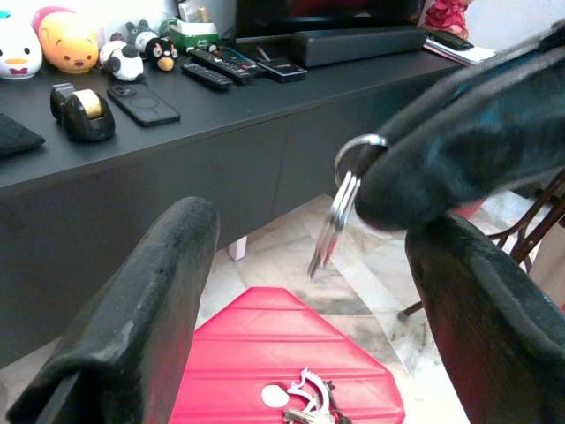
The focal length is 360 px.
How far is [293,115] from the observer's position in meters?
0.79

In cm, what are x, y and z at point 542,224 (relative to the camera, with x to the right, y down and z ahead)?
(73.3, 3.7, 100.1)

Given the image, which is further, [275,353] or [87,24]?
[87,24]

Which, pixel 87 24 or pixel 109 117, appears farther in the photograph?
pixel 87 24

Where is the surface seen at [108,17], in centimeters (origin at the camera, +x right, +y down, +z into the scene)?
(-38.9, -43.3, 79.2)

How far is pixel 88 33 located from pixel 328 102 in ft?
1.71

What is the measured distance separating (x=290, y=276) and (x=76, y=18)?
83.3cm

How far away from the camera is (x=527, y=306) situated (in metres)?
0.06

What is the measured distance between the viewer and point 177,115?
0.63 m

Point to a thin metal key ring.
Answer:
[339,159]

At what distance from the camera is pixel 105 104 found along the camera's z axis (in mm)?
535

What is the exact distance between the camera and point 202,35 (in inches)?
35.55

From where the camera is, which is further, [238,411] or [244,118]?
[244,118]

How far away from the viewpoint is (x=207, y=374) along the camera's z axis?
424 millimetres

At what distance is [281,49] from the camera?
0.99 m

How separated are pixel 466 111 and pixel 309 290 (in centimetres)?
105.2

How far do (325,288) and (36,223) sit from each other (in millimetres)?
807

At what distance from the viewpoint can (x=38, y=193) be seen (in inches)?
18.55
